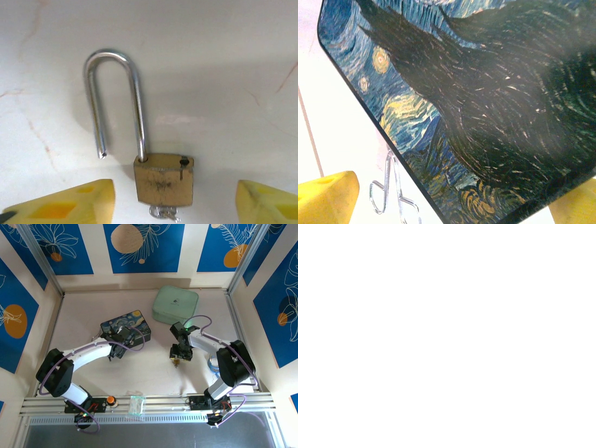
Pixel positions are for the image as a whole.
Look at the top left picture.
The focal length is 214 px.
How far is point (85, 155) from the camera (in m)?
0.119
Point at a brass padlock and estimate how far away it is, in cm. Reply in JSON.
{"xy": [163, 178], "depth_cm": 10.4}
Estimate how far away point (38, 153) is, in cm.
12.1
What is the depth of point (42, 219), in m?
0.061
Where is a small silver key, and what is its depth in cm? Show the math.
Location: (164, 213)
Opposite edges: (149, 209), (175, 215)
Span in pixels = sqrt((175 - 149)**2 + (215 - 209)**2) = 27 px
Real span ~ 1.5 cm
Depth = focal length * real span / span in pixels = 214 * 1.5 / 27 = 11.9 cm
